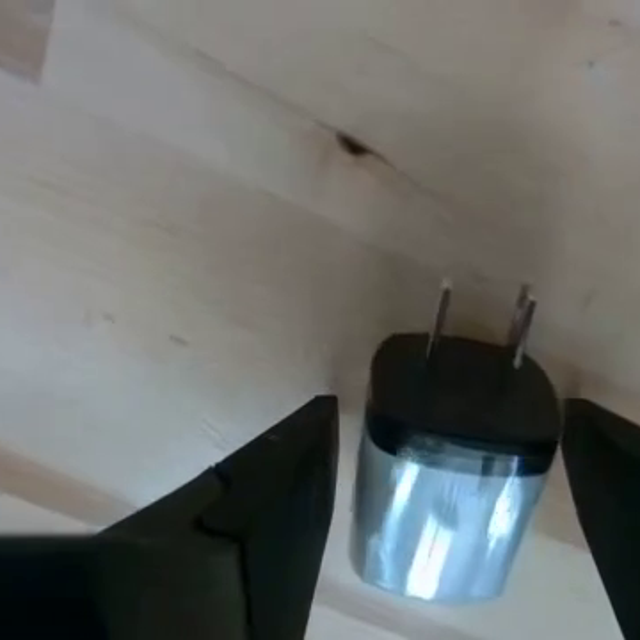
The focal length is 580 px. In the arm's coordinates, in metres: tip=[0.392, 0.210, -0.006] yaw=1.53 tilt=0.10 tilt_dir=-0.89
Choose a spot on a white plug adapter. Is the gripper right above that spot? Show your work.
White plug adapter: pixel (454, 466)
Where the gripper would land: (452, 420)
Error right in the picture ≈ 0.001 m
Error up in the picture ≈ 0.005 m (measured parallel to the ground, though from here the point appears below the landing spot)
Picture right, in the arm's axes = (cos(yaw), sin(yaw)) = (cos(1.53), sin(1.53)) = (0.041, 0.999)
Picture up, in the arm's axes = (-sin(yaw), cos(yaw)) = (-0.999, 0.041)
Move = error right × picture right + error up × picture up = 0.001 × (0.041, 0.999) + 0.005 × (-0.999, 0.041) = (-0.005, 0.001) m
Goal = tip + move = (0.392, 0.210) + (-0.005, 0.001) = (0.387, 0.211) m
Distance to move = √((-0.005)² + 0.001²) = 0.005 m
Lined up (within 0.02 m)? 0.005 < 0.02, so yes
